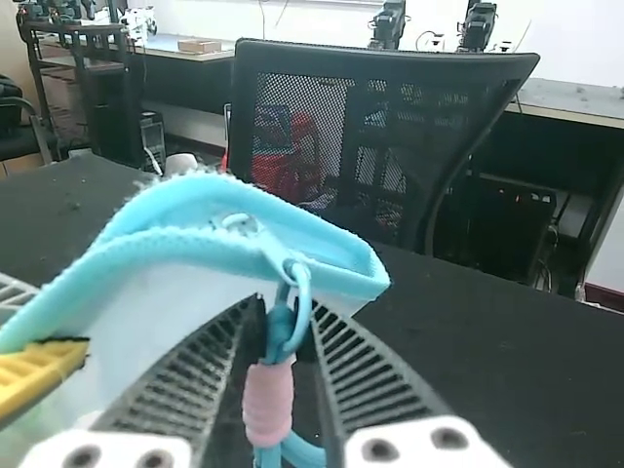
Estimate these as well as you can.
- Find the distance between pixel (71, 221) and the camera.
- 0.489 m
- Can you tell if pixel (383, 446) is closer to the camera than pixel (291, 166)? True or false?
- true
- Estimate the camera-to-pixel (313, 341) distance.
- 0.118 m
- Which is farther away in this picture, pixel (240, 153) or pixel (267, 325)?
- pixel (240, 153)
